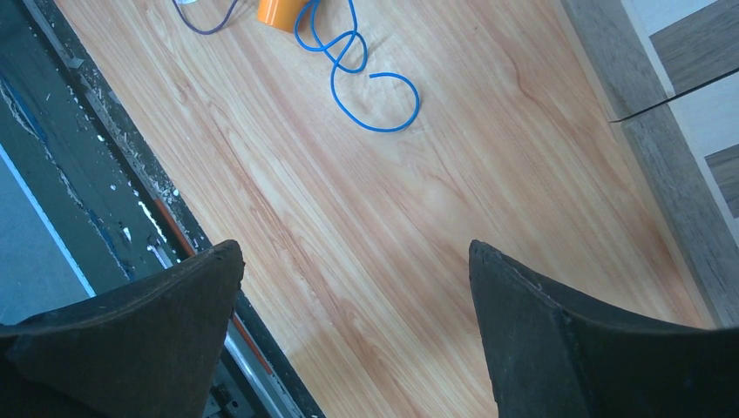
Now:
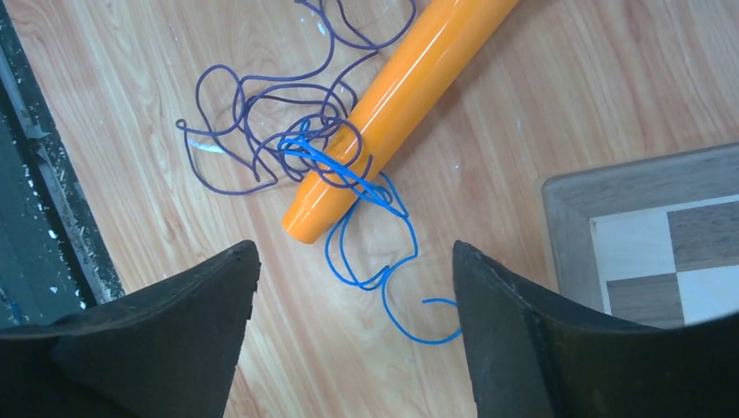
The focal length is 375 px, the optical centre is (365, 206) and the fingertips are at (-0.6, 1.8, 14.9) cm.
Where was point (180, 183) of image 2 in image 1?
[179, 43]
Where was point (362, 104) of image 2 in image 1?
out of view
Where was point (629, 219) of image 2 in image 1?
out of view
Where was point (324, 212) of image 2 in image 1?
out of view
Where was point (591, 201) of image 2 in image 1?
out of view
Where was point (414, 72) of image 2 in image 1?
out of view
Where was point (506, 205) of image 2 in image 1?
out of view
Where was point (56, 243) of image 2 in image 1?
[105, 145]
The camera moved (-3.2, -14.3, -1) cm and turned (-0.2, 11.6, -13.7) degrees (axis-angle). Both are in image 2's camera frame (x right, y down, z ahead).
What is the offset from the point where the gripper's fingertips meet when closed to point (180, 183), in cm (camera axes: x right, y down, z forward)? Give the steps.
Same point in image 1: (179, 43)
Lens distortion: small
Corrected for the turn = (179, 43) rotated by (0.2, -11.6, 13.7) degrees = (125, -33)
Parallax in y = -33 - 183 = -216 px
Pixels from centre = -33 - 206 = -239 px
Depth = (focal length · move down - pixels from centre · move ahead) / parallax = (375 · (-14.3) - (-239) · (-1)) / (-216) = (-5362.5 - 239) / (-216) = -5601.5 / (-216) = 25.9 cm
Right of the camera = (x - centre x) · depth / focal length = (180 - 365) · 25.9 / 375 = -12.8 cm
Down from the camera = (y - centre y) · depth / focal length = (183 - 206) · 25.9 / 375 = -1.6 cm
Offset = (right, down, depth) - fingertips = (-12.8, -1.6, 25.9) - (-0.6, 1.8, 14.9) = (-12.2, -3.4, 11.0) cm
Between the fingers? no
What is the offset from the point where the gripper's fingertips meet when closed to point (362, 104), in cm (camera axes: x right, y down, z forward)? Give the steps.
Same point in image 1: out of view, so can't triangulate
Depth ≈ 19.7 cm
Right of the camera = (x - centre x) · depth / focal length = (362 - 365) · 19.7 / 375 = -0.2 cm
Down from the camera = (y - centre y) · depth / focal length = (104 - 206) · 19.7 / 375 = -5.4 cm
Offset = (right, down, depth) - fingertips = (-0.2, -5.4, 19.7) - (-0.6, 1.8, 14.9) = (0.4, -7.2, 4.8) cm
Between the fingers? no
